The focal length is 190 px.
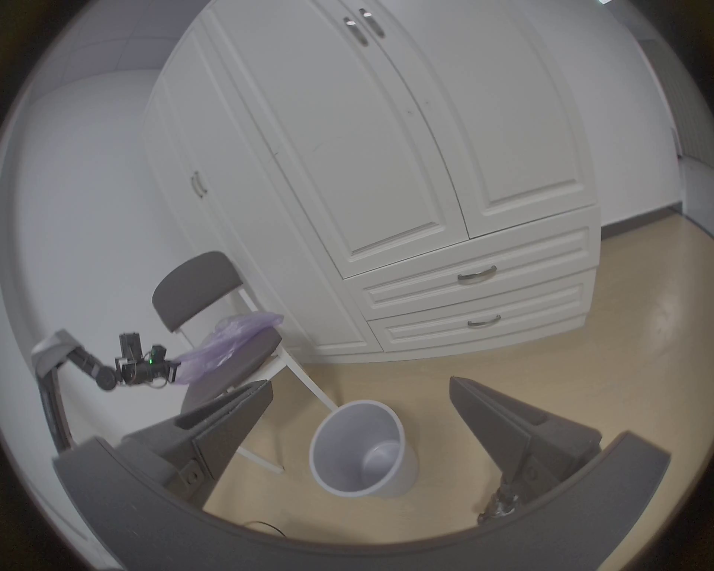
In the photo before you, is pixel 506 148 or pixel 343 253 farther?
pixel 343 253

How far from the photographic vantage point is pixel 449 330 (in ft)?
2.029

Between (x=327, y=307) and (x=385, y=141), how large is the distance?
578 millimetres

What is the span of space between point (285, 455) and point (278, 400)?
34.1 cm

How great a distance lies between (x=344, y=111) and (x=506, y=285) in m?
0.625

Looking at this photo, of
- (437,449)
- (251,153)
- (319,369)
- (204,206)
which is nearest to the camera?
(437,449)

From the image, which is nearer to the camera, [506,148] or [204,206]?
[506,148]

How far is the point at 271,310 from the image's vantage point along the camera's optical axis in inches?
34.53

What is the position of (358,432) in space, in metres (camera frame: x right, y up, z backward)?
(0.004, -0.414, -0.468)

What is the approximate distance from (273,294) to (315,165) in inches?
21.93

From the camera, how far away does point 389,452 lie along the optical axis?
473mm

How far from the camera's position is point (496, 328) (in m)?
0.548

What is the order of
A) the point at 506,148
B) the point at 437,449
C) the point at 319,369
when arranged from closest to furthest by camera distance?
the point at 506,148 → the point at 437,449 → the point at 319,369

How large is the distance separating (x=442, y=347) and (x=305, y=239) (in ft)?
2.032

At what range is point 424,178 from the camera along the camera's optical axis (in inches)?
15.95

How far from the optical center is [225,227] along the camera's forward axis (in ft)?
2.227

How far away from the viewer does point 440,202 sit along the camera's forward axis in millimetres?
423

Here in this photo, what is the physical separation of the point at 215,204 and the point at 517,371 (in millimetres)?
1270

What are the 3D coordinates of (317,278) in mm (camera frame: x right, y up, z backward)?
(-138, 28, -672)

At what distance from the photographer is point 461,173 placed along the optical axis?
0.370 metres

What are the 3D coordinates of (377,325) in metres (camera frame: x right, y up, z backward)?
(0.076, -0.142, -0.703)

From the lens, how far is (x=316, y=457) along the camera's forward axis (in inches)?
13.80
